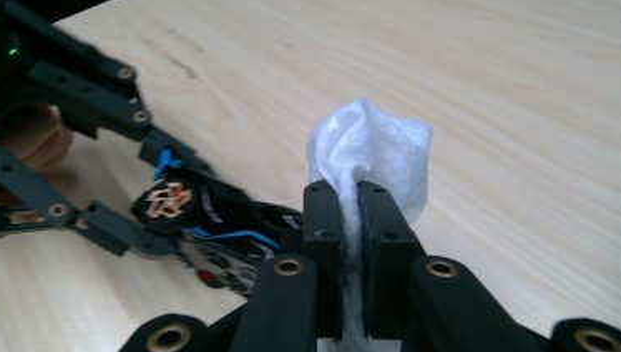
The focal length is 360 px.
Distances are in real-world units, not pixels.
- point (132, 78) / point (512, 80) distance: 253 millimeters
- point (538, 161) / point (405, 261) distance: 190 millimeters
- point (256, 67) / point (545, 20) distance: 253 millimeters
